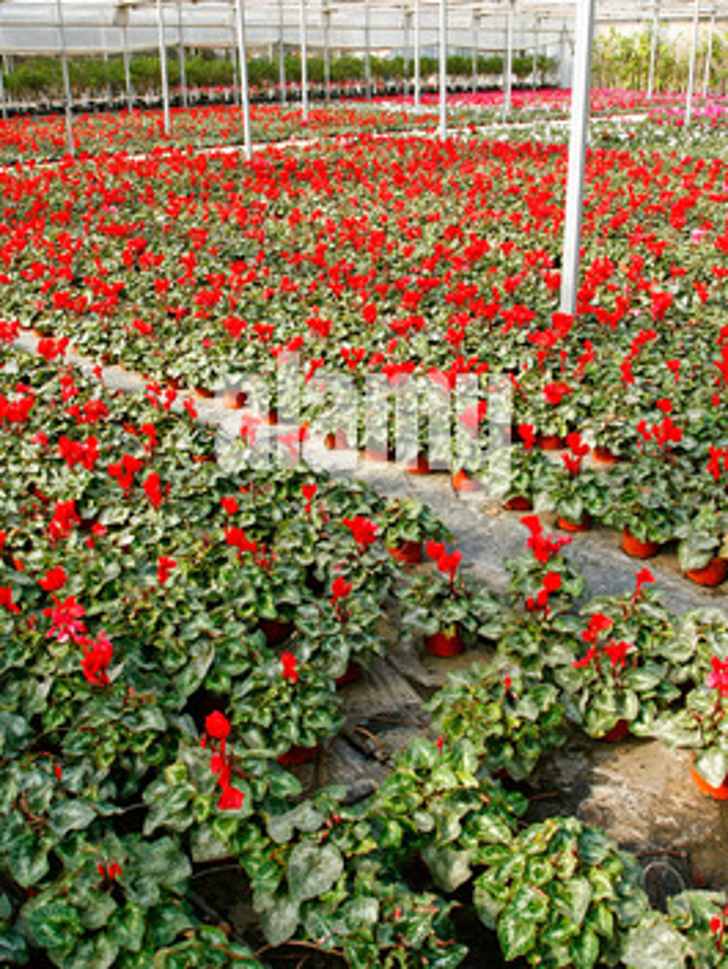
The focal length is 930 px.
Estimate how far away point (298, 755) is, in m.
3.03
